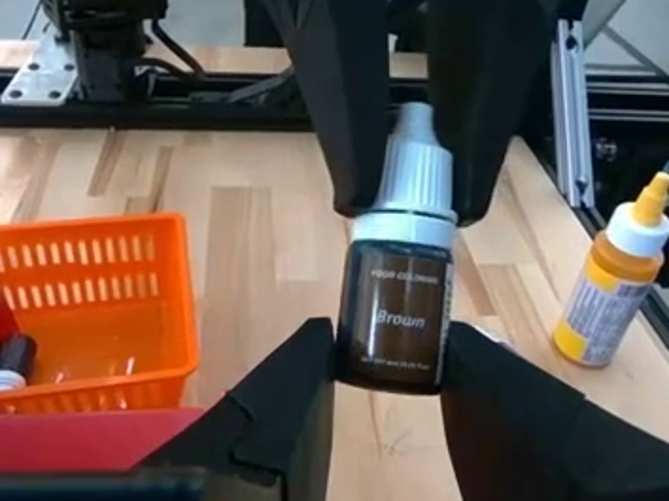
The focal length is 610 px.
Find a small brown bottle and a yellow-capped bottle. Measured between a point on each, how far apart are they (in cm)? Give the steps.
Small brown bottle: pixel (394, 316), depth ≈ 9.4 cm
Yellow-capped bottle: pixel (624, 259), depth ≈ 30.3 cm
Gap in the image plane ≈ 13.6 cm
Depth gap = 30.3 - 9.4 = 20.9 cm
Total distance = sqrt(gap in the image plane^2 + depth gap^2) = sqrt(13.6^2 + 20.9^2) = 24.9 cm
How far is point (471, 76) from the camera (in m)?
0.104
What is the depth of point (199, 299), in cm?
36.6
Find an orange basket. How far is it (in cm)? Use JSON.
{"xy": [95, 273], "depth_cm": 33.7}
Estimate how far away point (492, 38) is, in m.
0.101
